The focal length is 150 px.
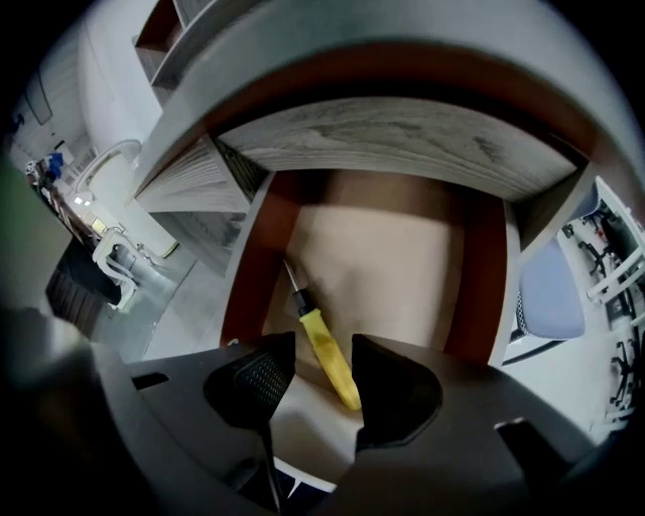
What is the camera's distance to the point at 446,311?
0.370 feet

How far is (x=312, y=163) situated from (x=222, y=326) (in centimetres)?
15.2

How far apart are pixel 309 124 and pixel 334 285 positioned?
0.439 ft

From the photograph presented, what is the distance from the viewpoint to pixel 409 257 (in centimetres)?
13.5

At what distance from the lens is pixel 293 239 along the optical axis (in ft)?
0.585

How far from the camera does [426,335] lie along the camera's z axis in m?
0.114

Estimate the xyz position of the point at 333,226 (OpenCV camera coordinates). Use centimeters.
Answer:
(1.1, -3.6, 16.7)

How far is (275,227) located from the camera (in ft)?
0.493

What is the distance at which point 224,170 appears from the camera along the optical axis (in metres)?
0.106

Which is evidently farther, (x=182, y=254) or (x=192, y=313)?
(x=182, y=254)

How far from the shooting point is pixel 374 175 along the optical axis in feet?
0.549

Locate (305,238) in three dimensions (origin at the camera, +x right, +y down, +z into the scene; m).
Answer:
(-0.020, -0.024, 0.174)

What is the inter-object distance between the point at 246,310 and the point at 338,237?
0.393 ft

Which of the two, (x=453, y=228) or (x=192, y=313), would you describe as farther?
(x=192, y=313)

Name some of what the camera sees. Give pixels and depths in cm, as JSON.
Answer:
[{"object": "grey wood counter", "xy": [404, 130], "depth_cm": 5.7}, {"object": "open drawer", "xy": [249, 264], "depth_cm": 12.7}]

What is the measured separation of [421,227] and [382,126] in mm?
111

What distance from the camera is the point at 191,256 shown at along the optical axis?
67.9cm
